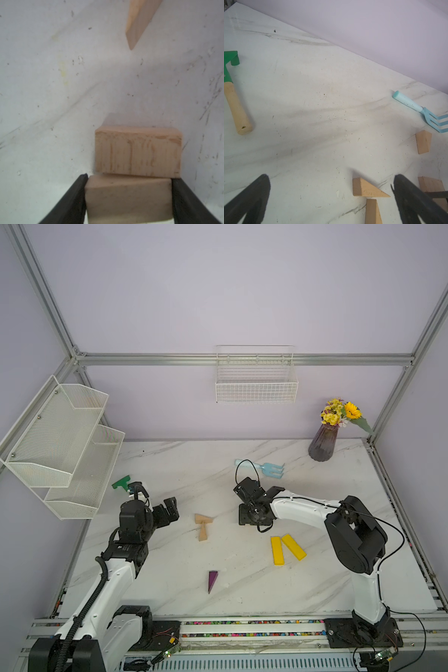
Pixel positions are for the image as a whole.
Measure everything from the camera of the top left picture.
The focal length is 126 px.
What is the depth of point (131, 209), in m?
0.083
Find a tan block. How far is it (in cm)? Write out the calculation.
Pixel: (128, 197)
Endpoints: (85, 198), (172, 198)
Apparent size = 172 - 85 = 87 px
Actual size ≈ 5.7 cm
Depth = focal length * actual size / apparent size = 126 * 5.7 / 87 = 8.3 cm
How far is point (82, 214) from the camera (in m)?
0.084
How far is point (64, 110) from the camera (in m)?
0.108
